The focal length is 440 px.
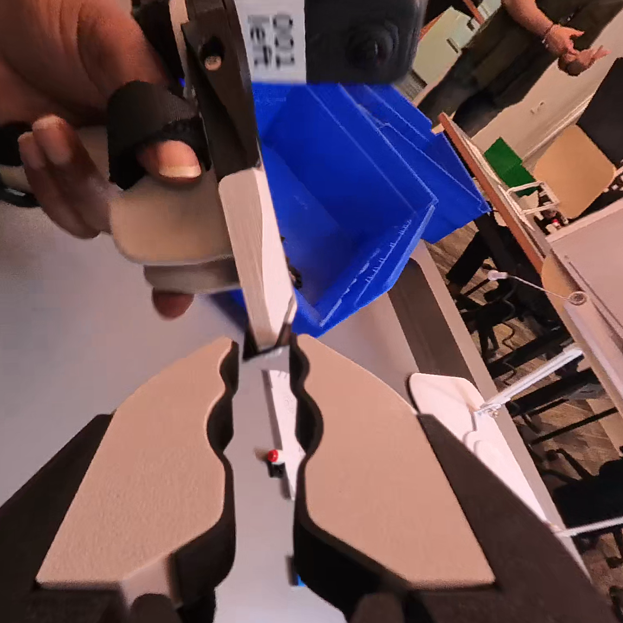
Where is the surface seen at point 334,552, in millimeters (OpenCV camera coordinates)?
(3, 38, 65)

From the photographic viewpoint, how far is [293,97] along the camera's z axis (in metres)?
0.536

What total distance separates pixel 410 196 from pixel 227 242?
424 millimetres

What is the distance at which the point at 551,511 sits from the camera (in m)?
0.523

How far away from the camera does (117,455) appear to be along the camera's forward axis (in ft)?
0.254

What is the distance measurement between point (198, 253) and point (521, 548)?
12.1cm

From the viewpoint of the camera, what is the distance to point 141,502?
68 millimetres

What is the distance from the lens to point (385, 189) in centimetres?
54.0

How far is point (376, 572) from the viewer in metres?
0.061

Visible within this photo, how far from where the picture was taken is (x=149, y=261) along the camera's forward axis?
147 millimetres

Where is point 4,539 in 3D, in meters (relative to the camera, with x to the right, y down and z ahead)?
(-0.049, 0.036, 0.059)

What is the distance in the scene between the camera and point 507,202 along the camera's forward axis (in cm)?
202.2

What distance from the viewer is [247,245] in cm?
14.0

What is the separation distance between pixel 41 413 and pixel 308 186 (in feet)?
1.447

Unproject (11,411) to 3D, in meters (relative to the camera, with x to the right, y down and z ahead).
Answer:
(-0.137, 0.045, 0.180)
